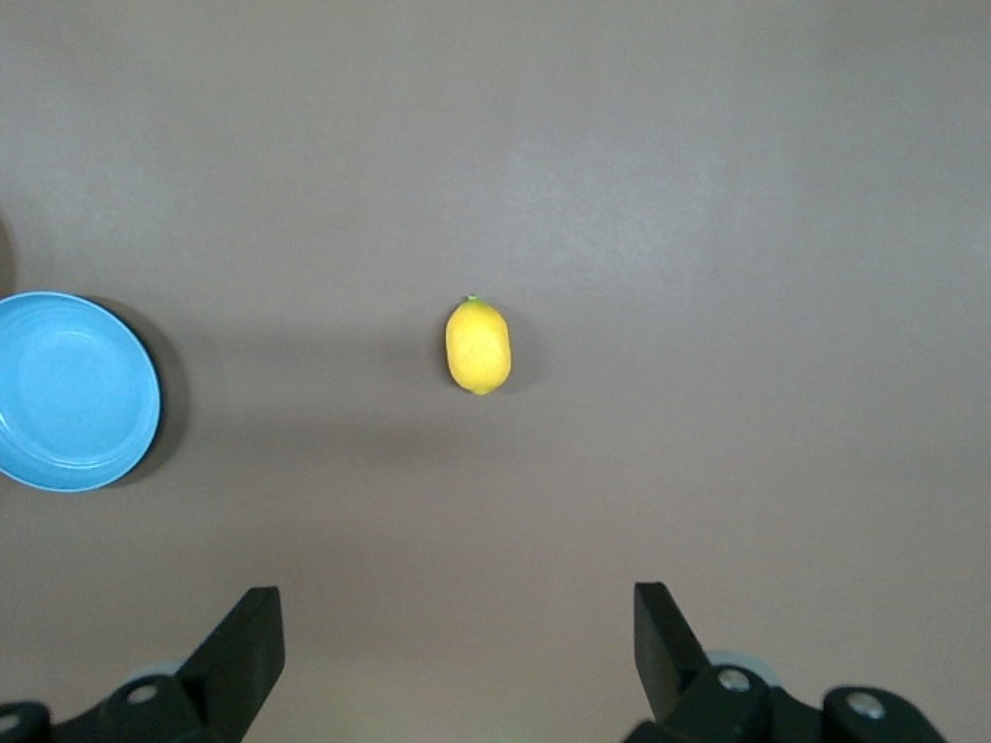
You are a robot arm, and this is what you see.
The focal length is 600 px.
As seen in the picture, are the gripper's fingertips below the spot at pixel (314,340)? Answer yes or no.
Yes.
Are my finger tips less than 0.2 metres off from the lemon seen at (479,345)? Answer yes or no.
No.
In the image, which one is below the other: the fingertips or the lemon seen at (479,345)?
The fingertips.
